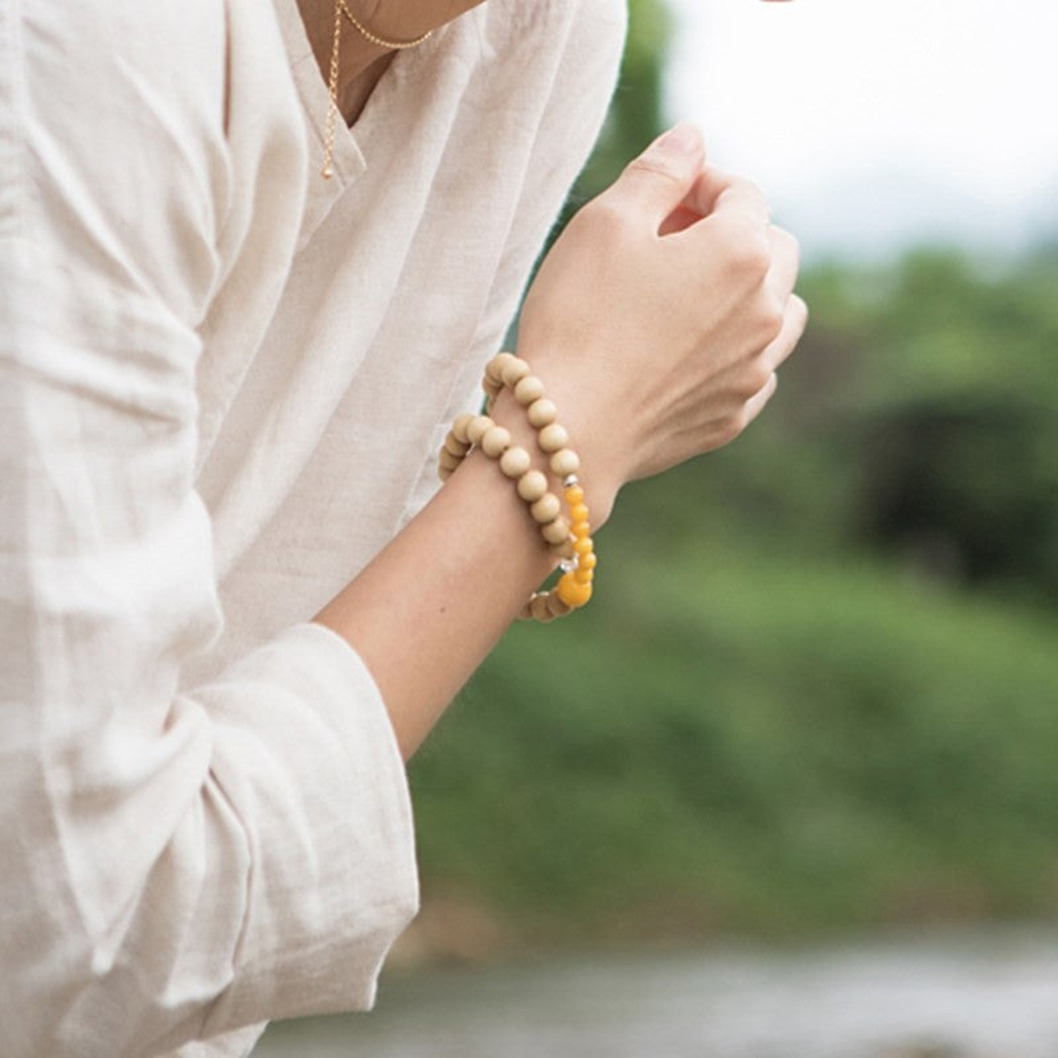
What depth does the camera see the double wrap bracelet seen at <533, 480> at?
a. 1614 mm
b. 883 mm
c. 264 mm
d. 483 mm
b. 883 mm
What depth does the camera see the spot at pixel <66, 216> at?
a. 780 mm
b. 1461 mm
a. 780 mm
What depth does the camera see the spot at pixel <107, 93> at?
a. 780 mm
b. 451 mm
a. 780 mm
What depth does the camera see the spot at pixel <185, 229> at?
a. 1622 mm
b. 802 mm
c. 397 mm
b. 802 mm
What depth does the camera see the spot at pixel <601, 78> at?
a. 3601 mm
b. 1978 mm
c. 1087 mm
c. 1087 mm
